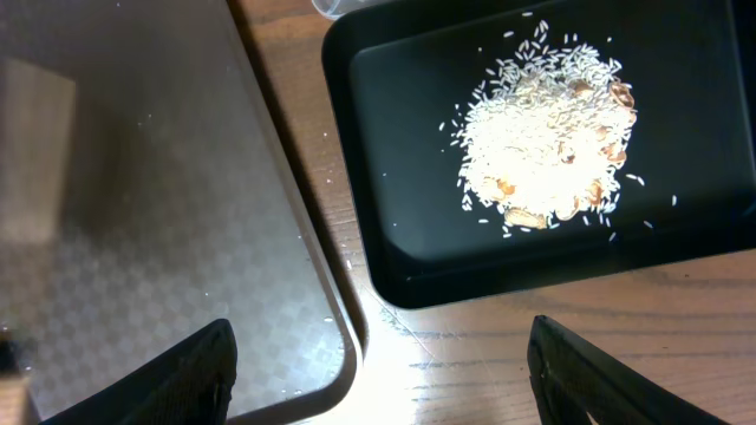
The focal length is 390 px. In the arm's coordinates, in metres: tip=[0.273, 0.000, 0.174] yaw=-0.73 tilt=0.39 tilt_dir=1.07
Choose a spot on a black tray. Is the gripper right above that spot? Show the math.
Black tray: pixel (390, 177)
Going straight down, the gripper lands at: (399, 245)
Gap right in the picture ~ -0.007 m
Gap up in the picture ~ 0.049 m
Picture right, in the arm's axes = (cos(yaw), sin(yaw)) = (cos(-0.73), sin(-0.73)) = (0.745, -0.667)
Picture up, in the arm's axes = (-sin(yaw), cos(yaw)) = (0.667, 0.745)
Move = gap right * picture right + gap up * picture up = -0.007 * (0.745, -0.667) + 0.049 * (0.667, 0.745) = (0.027, 0.041) m
Goal = tip + move = (0.273, 0.000) + (0.027, 0.041) = (0.300, 0.041) m
Length of the move = sqrt(0.027**2 + 0.041**2) = 0.049 m
Lined up (within 0.02 m)? 0.049 >= 0.02, so no
